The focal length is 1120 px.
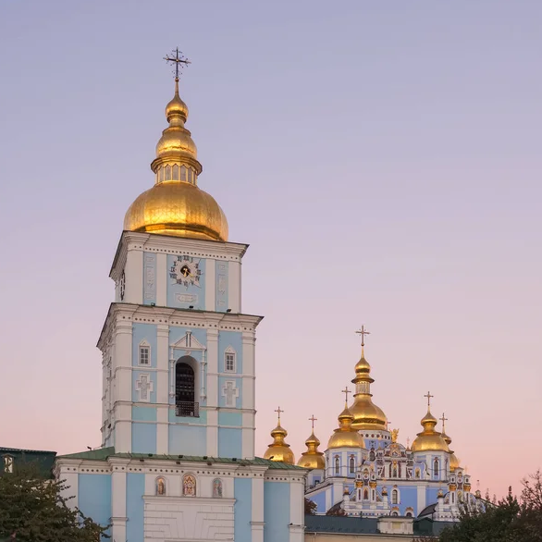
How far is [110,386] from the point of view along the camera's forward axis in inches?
1564

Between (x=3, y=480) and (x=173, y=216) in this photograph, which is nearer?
(x=3, y=480)

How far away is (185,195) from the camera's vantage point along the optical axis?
40.7 metres

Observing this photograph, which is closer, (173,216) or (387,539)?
(173,216)

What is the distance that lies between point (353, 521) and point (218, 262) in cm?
2693

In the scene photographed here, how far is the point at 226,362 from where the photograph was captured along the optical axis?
39180 millimetres

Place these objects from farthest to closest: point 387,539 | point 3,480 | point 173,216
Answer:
point 387,539
point 173,216
point 3,480

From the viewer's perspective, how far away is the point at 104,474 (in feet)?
121

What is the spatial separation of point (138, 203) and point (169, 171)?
1.99 metres

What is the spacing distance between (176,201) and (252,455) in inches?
375

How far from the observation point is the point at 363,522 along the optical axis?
63360mm

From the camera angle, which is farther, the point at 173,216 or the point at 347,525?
the point at 347,525

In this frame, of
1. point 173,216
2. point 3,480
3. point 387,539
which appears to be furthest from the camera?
point 387,539

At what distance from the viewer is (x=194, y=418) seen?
126 feet

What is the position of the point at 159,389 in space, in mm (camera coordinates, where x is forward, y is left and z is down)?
(37925, 3781, 4032)

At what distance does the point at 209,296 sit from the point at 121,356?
3.94 meters

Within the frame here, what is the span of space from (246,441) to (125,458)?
4.43 meters

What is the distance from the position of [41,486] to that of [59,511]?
111cm

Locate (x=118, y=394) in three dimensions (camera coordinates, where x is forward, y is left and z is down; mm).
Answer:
(37266, 5072, 4116)

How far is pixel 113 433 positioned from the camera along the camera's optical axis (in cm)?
3820

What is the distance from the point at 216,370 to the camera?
38.8 m

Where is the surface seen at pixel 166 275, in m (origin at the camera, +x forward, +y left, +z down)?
(39.24, 3.68, 0.15)

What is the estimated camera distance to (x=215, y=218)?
41.1 meters
